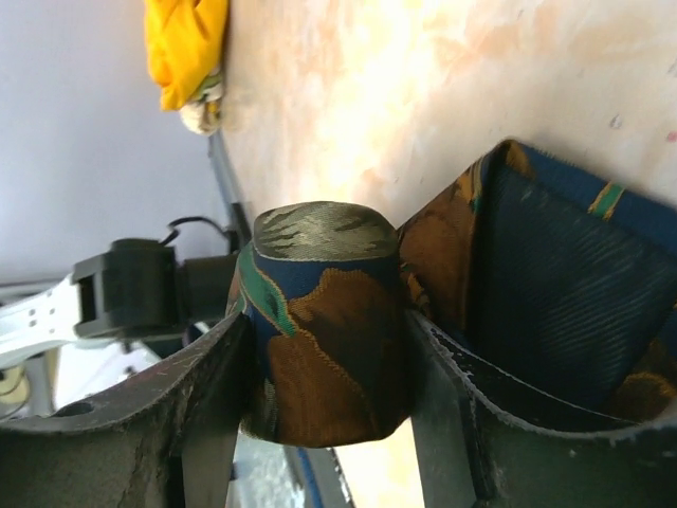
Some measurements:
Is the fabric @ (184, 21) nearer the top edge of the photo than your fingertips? Yes.
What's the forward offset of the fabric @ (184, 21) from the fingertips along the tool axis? 38.3 cm in the pointing direction.
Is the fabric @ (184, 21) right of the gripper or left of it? Going by the photo, left.
